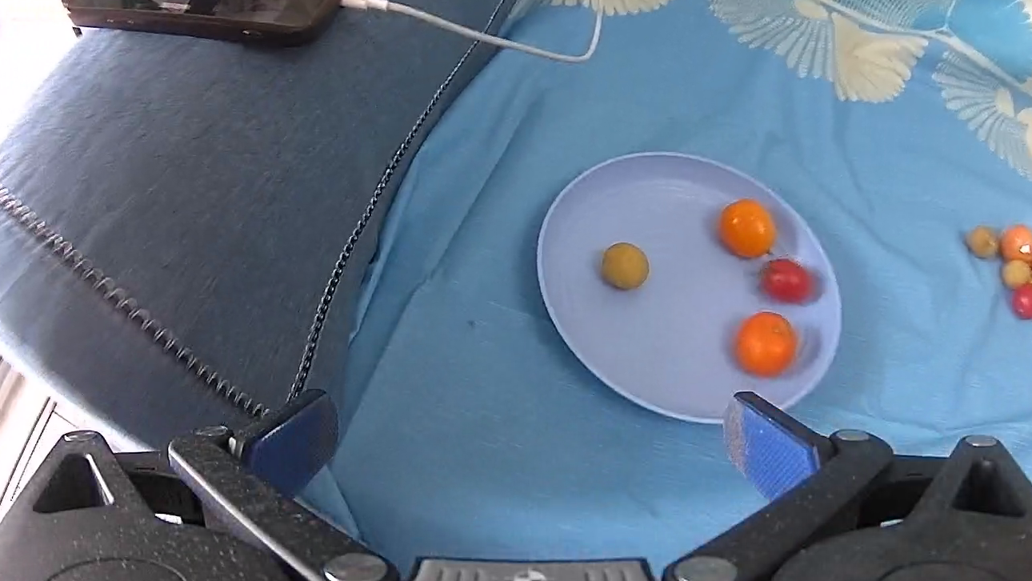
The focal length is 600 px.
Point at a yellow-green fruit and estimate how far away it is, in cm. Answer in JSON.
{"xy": [624, 266], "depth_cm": 34.2}
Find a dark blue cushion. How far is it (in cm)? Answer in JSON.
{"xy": [192, 166], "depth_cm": 20.9}
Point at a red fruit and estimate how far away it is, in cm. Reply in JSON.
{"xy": [788, 280], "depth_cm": 34.2}
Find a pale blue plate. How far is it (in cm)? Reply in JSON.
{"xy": [632, 358], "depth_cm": 32.4}
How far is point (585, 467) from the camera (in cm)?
28.7
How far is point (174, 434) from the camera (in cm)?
19.2
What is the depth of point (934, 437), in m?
0.301
